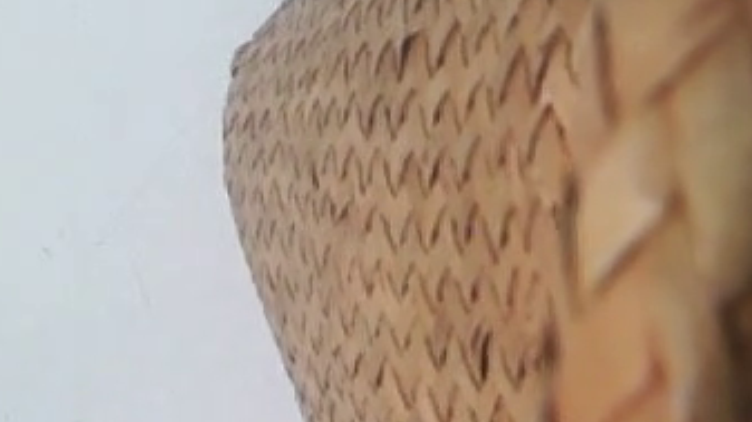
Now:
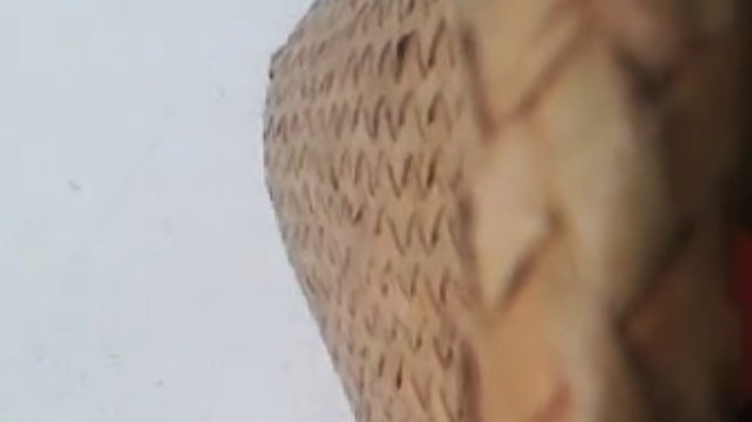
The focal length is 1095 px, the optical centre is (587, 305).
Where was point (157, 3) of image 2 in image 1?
[137, 58]
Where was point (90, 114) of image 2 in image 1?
[64, 171]
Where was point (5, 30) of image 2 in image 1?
out of view
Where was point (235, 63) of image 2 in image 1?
[215, 122]
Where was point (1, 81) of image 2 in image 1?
out of view
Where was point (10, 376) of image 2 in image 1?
out of view
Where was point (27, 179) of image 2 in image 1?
out of view
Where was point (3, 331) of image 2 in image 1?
out of view
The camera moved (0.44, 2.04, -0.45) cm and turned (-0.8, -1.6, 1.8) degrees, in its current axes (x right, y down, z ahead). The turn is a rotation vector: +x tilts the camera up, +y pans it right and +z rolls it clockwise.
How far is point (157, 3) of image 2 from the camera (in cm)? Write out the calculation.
Match in image 1: (137, 58)
Lens distortion: small
Without the rotation = (137, 58) rotated by (0.8, 1.6, -1.8) degrees = (163, 58)
Parallax in y = 58 - 3 = 55 px
Pixels from centre = 58 - 305 = -247 px
Depth = (focal length · move down - pixels from centre · move ahead) / parallax = (1095 · 2.04 - (-247) · (-0.45)) / 55 = (2233.8 - 111.15) / 55 = 2122.65 / 55 = 38.6 cm
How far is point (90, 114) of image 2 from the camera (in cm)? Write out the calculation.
Match in image 1: (64, 171)
Lens distortion: small
Without the rotation = (64, 171) rotated by (0.8, 1.6, -1.8) degrees = (96, 173)
Parallax in y = 173 - 114 = 59 px
Pixels from centre = 173 - 305 = -132 px
Depth = (focal length · move down - pixels from centre · move ahead) / parallax = (1095 · 2.04 - (-132) · (-0.45)) / 59 = (2233.8 - 59.4) / 59 = 2174.4 / 59 = 36.9 cm
